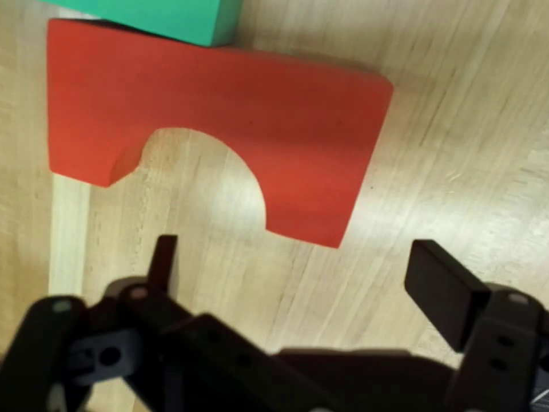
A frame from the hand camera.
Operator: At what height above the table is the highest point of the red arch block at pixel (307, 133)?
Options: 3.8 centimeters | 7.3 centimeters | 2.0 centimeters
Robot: 3.8 centimeters
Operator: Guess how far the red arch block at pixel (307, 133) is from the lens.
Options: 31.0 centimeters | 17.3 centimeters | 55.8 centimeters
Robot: 17.3 centimeters
